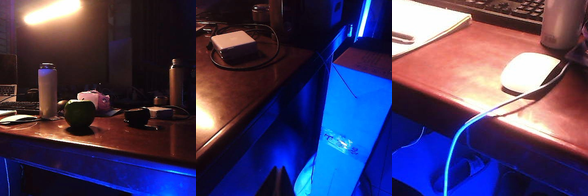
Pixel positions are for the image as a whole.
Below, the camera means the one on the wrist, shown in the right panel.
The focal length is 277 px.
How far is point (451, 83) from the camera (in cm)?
37.9
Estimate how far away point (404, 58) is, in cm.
43.6
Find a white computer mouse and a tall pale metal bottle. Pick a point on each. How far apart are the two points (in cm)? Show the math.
White computer mouse: pixel (529, 73), depth ≈ 37.8 cm
Tall pale metal bottle: pixel (566, 6), depth ≈ 42.7 cm
Difference across the image ≈ 12.5 cm
Depth difference = 42.7 - 37.8 = 4.9 cm
Straight-line distance = sqrt(difference across the image^2 + depth difference^2) = sqrt(12.5^2 + 4.9^2) = 13.4 cm
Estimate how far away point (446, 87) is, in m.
0.372
